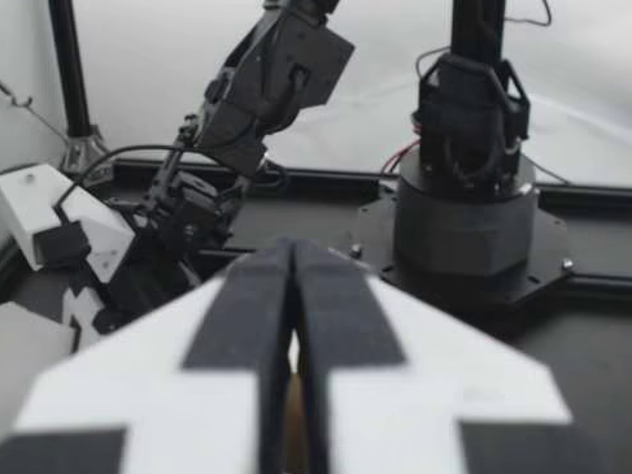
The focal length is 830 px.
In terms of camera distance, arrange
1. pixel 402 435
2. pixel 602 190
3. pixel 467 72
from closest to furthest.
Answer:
pixel 402 435, pixel 467 72, pixel 602 190

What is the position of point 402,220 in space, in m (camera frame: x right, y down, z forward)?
(0.068, -0.013, 0.656)

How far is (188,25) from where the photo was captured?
0.805 meters

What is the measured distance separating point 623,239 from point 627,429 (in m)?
0.230

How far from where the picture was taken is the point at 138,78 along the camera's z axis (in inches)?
32.99

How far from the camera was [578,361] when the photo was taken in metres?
0.586

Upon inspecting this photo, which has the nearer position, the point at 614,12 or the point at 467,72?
the point at 467,72

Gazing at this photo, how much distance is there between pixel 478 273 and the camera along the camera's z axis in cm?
64.1

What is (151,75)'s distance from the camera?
836 millimetres

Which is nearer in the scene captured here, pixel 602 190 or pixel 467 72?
pixel 467 72

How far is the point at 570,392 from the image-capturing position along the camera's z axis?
0.560 meters

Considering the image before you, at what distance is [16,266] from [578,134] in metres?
0.550

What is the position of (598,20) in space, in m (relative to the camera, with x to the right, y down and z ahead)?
(0.263, -0.202, 0.772)

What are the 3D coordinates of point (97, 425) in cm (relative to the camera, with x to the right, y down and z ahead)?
(-1.7, 1.5, 6.4)

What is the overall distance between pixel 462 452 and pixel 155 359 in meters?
0.029

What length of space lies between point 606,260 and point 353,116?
0.974ft

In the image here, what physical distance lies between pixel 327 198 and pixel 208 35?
0.199m

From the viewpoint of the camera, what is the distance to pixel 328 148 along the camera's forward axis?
2.867ft

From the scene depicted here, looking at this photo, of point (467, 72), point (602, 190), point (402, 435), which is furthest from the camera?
point (602, 190)

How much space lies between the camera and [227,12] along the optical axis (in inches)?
31.25

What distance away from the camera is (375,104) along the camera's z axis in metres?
0.844

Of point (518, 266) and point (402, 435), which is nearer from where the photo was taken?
point (402, 435)

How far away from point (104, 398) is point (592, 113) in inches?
32.29
